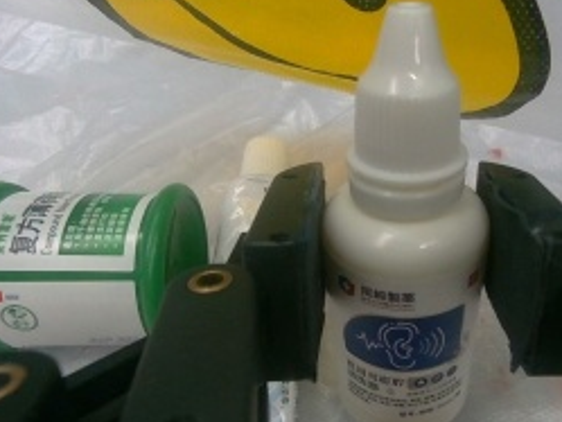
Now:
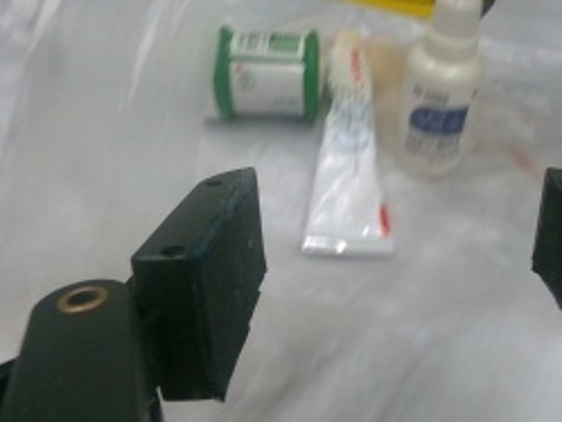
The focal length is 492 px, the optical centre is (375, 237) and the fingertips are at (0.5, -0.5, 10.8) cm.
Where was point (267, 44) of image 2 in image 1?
[59, 234]
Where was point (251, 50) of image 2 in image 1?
[23, 254]
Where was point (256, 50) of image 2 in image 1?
[33, 252]
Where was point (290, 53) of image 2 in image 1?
[107, 251]
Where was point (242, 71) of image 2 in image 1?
[3, 300]
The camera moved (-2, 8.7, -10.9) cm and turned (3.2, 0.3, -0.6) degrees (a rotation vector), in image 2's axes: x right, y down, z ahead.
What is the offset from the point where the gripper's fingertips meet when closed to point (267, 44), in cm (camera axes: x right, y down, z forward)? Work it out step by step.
Same point in image 1: (59, 234)
Lens distortion: small
Without the rotation = (59, 234) rotated by (-3.2, -0.3, 0.6) degrees = (55, 258)
Disparity in y = 258 − 44 = 214 px
Pixels from centre = 258 − 237 = 21 px
Depth = (focal length × move down − pixels from centre × move ahead) / disparity = (492 × 8.7 − 21 × (-10.9)) / 214 = (4280.4 − (-228.9)) / 214 = 4509.3 / 214 = 21.1 cm
Right of the camera = (x − centre x) × depth / focal length = (267 − 375) × 21.1 / 492 = -4.6 cm
Down from the camera = (y − centre y) × depth / focal length = (44 − 237) × 21.1 / 492 = -8.3 cm
From the fingertips = (right, down, depth) − fingertips = (-4.6, -8.3, 21.1) − (0.5, -0.5, 10.8) = (-5.1, -7.8, 10.3) cm
Is that point where the fingertips would close? no
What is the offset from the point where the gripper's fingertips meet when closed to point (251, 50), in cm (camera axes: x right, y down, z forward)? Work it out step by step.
Same point in image 1: (23, 254)
Lens distortion: small
Without the rotation = (23, 254) rotated by (-3.2, -0.3, 0.6) degrees = (18, 278)
Disparity in x = 18 − 251 = -233 px
Pixels from centre = 18 − 375 = -357 px
Depth = (focal length × move right − pixels from centre × move ahead) / disparity = (492 × (-2) − (-357) × (-10.9)) / (-233) = (-984 − 3891.3) / (-233) = -4875.3 / (-233) = 20.9 cm
Right of the camera = (x − centre x) × depth / focal length = (251 − 375) × 20.9 / 492 = -5.3 cm
Down from the camera = (y − centre y) × depth / focal length = (50 − 237) × 20.9 / 492 = -7.9 cm
From the fingertips = (right, down, depth) − fingertips = (-5.3, -7.9, 20.9) − (0.5, -0.5, 10.8) = (-5.8, -7.4, 10.1) cm
Is that point where the fingertips would close? no
